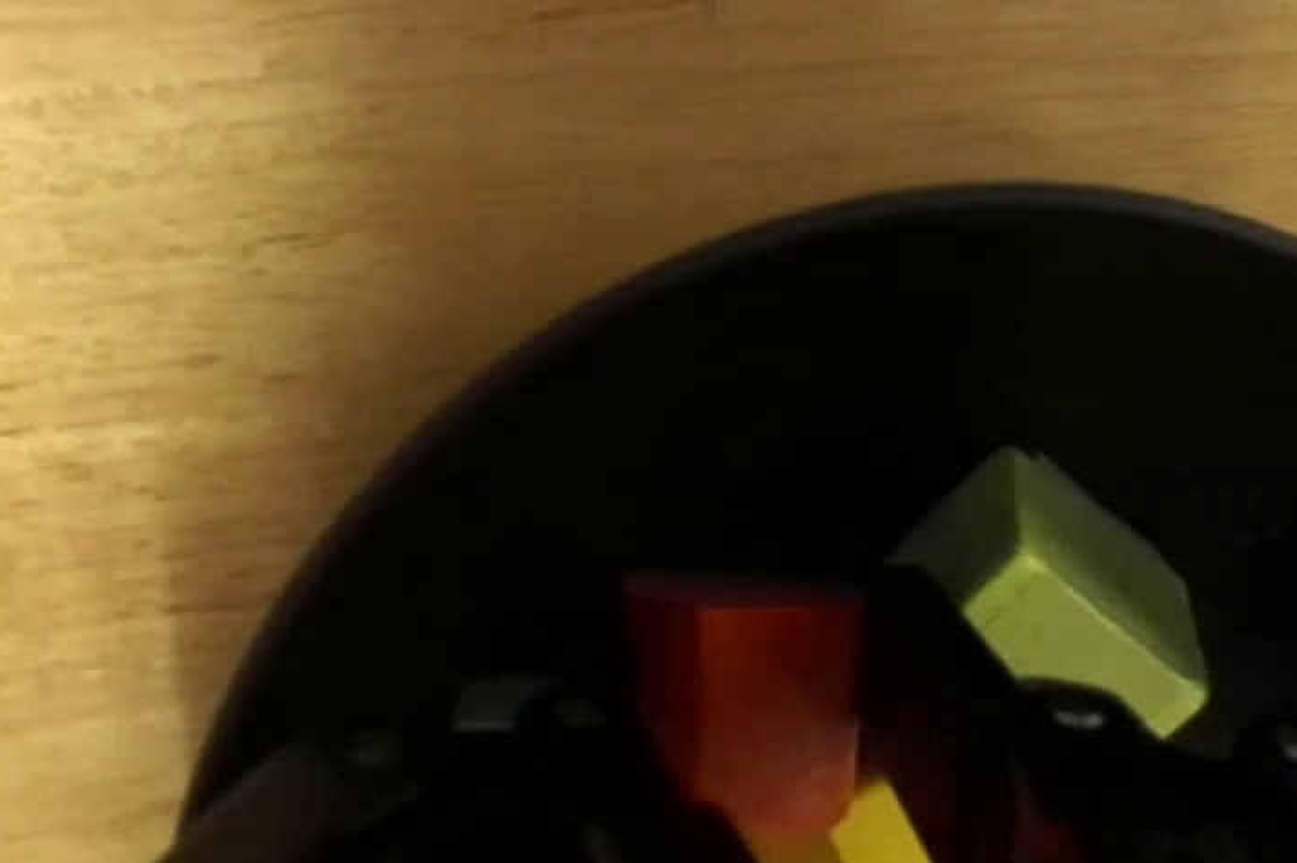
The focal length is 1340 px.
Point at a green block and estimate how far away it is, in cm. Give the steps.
Location: (1073, 596)
Opposite edges: (953, 492), (1196, 712)
Size in the image = √((1196 - 953)² + (712 - 492)²) = 328 px
Physical size ≈ 4.1 cm
Distance = focal length · physical size / size in the image = 1340 · 4.1 / 328 = 16.7 cm
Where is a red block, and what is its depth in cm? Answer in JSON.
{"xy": [742, 645], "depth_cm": 15.9}
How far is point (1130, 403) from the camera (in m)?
0.171
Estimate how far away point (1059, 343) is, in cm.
16.6
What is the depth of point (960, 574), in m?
0.169
